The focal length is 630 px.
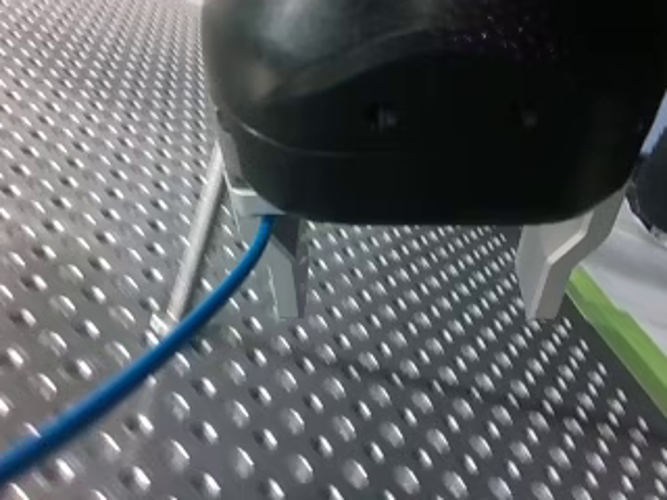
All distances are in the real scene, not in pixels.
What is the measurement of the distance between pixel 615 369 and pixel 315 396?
201 millimetres

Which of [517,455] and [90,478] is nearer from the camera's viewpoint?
[90,478]

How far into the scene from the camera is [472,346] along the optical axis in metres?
0.31

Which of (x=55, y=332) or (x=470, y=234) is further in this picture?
(x=470, y=234)

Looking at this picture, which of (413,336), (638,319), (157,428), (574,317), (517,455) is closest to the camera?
(157,428)

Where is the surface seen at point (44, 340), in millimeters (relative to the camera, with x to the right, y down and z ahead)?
(-94, 30, 213)

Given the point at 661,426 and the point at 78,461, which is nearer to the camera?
the point at 78,461

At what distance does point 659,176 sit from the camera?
789mm

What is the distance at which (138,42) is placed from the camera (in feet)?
1.70

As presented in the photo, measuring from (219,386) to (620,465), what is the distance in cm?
18.0

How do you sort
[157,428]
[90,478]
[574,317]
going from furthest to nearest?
[574,317] → [157,428] → [90,478]

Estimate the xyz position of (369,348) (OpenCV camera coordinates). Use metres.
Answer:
(0.016, 0.044, 0.277)

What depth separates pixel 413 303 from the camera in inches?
12.79

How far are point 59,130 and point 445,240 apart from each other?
0.23 m

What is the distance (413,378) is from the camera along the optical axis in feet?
0.89

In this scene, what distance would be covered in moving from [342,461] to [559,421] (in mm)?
121

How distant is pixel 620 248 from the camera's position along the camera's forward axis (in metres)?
0.56

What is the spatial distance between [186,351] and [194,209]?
0.11 meters

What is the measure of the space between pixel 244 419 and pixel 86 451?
51 mm

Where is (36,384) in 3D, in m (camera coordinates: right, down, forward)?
(-0.090, 0.041, 0.197)

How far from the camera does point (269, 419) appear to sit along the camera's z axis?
219 millimetres

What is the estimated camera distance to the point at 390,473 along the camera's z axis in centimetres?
21.8

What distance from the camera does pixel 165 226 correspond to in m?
0.30
